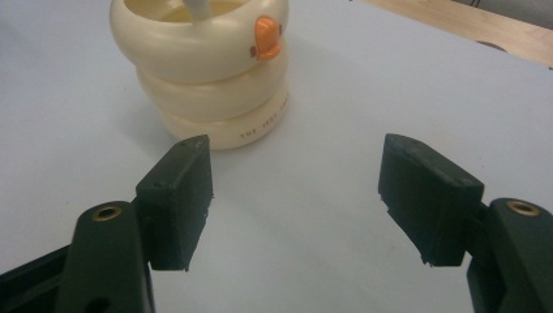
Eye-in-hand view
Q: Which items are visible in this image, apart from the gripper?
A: A cream duck-themed cup and a white tabletop.
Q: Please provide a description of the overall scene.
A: Two dark gripper fingers are held open above a white surface. Beyond them stands a cream, ring-shaped cup with an orange beak, and a pale object extends from its opening. A strip of light wood is visible in the upper right corner.
Q: If I'm looking through this camera, how far away is the point at column 41, row 254? (Unit: inches) Return JSON.
A: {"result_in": 7.0}
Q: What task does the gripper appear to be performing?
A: Possibly approaching the cup, though the task is unclear.
